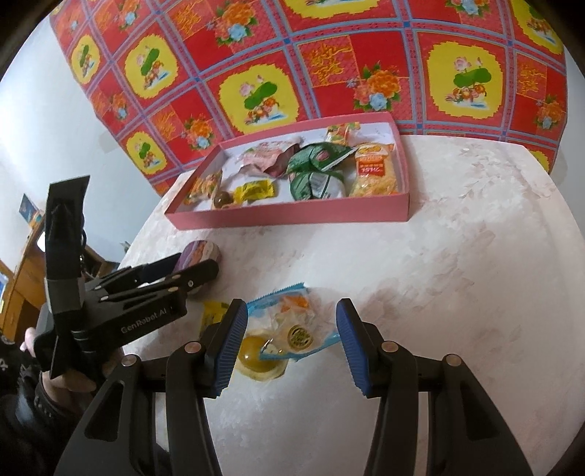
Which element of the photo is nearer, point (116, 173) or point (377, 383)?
point (377, 383)

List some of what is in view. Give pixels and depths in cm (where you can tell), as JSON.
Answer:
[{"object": "round yellow jelly", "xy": [255, 353]}, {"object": "round pale marble table", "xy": [456, 293], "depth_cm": 12.5}, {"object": "clear blue-edged snack packet", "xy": [292, 322]}, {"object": "yellow wrapper", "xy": [212, 311], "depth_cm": 16.3}]

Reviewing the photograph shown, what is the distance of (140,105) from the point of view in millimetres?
283

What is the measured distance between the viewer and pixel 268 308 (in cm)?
14.7

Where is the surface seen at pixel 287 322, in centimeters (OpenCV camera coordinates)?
(-0.3, 4.6, 13.0)

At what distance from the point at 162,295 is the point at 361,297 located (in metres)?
0.134

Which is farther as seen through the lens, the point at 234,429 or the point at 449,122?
the point at 449,122

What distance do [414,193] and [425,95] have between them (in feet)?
0.500

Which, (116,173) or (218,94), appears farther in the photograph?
(116,173)

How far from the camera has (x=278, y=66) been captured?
22.4 centimetres

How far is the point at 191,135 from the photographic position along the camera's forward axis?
33.9 centimetres

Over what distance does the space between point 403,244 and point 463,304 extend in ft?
0.225

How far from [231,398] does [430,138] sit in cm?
35.5

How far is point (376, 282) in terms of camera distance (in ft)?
0.502

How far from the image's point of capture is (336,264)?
17.3cm

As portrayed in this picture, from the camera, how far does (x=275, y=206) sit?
0.636 ft

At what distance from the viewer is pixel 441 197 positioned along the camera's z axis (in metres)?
0.175

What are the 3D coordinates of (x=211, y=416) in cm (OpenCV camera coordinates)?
(-6.2, 12.9, 12.5)
